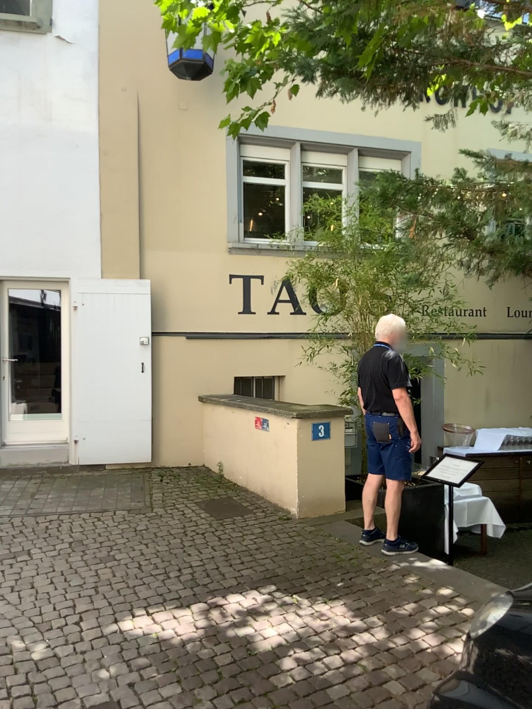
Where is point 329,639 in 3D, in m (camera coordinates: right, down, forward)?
(0.33, 1.50, 3.07)

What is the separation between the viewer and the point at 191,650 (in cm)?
302

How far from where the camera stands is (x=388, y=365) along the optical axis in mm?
4258

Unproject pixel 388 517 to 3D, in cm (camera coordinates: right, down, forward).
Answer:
(89, 121, 432)

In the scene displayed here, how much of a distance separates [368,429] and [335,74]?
103 inches

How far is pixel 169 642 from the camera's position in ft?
10.2

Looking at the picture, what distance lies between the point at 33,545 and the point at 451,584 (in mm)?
3022

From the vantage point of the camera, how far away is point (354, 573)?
3887 mm

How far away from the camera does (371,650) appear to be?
9.71ft

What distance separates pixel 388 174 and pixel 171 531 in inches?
126

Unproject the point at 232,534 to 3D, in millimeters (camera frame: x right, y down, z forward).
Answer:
(-273, 1447, 4672)

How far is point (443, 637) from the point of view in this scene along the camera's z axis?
10.1ft

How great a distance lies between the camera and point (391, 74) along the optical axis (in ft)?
13.3

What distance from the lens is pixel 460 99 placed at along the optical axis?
407 centimetres

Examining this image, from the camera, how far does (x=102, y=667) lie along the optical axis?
9.47ft
